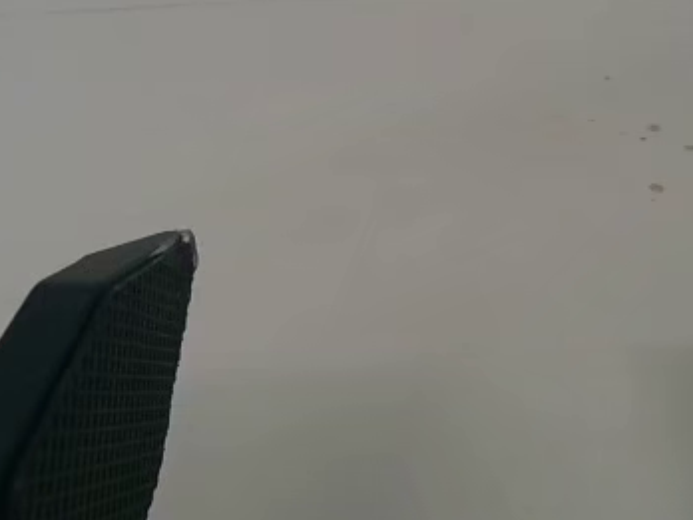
> In terms of distance to the camera, which is greater: the spot at [652, 459] or the spot at [74, 331]?
The spot at [652, 459]
> I want to know how far the spot at [124, 391] is from the camera. Report lengths in meters. A rough figure will do.
0.08 m
> Check whether the spot at [642, 204] lies at a greater depth than the spot at [62, 511].
Yes
> Could you tell me how far apart the spot at [642, 204] and the spot at [62, 511] really are (meters)? A rough figure will do.
0.13 m
> How far is the spot at [652, 459] away from the spot at [124, 391] (meters)? A rough figure will do.
0.08 m
